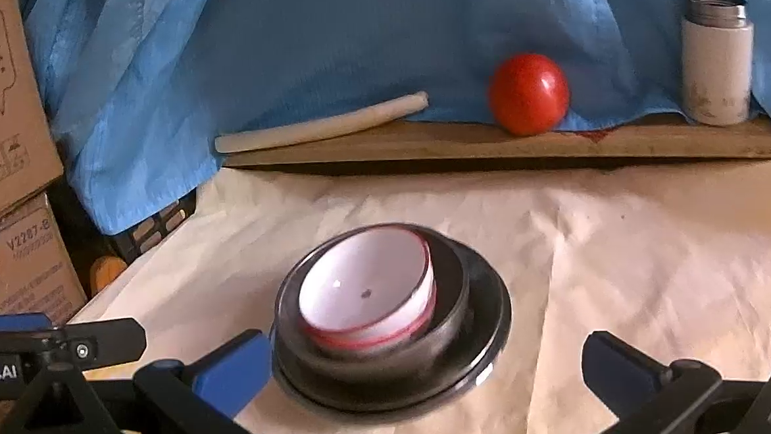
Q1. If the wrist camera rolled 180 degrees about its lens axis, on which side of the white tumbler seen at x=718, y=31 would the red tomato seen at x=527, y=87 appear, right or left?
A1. right

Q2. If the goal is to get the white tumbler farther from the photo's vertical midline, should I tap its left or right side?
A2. left

